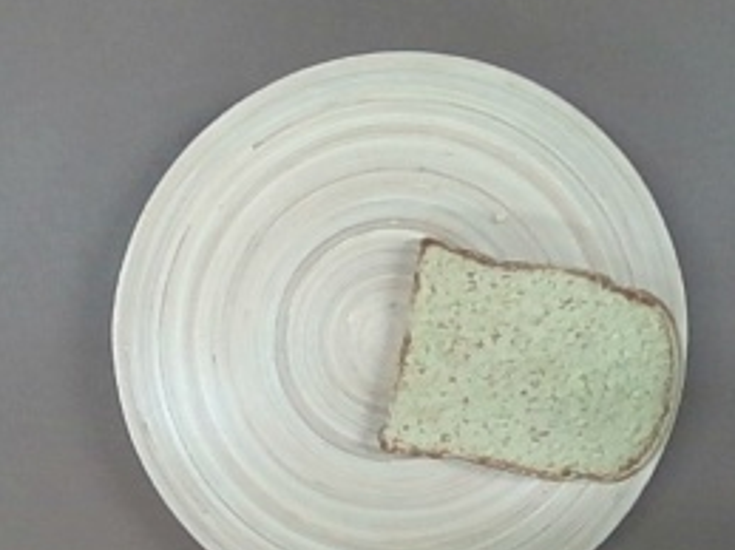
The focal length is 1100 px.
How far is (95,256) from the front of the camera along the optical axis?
0.617m

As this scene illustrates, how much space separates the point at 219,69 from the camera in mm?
622

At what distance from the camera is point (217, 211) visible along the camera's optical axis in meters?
0.602

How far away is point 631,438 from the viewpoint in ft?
1.916

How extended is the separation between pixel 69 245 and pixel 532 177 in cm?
25.7

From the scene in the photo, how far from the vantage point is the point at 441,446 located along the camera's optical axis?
1.955 feet

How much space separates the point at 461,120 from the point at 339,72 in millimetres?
70

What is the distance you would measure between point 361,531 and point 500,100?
245 mm

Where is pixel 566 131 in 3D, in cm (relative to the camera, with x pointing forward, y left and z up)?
(60.8, -10.4, 7.4)

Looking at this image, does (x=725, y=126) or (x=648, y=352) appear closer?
(x=648, y=352)

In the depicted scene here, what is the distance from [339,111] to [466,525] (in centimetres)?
23.7

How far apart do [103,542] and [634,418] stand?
30.4cm

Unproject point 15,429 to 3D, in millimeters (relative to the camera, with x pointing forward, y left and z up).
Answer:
(612, 202, -88)

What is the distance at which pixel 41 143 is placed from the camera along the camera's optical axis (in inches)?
24.19

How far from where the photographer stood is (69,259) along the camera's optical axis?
0.616 metres

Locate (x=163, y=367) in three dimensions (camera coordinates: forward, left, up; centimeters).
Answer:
(59.7, 11.3, -5.1)

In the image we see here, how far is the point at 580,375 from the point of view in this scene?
58.8 centimetres

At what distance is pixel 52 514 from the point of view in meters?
0.613

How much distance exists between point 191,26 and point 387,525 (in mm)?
296
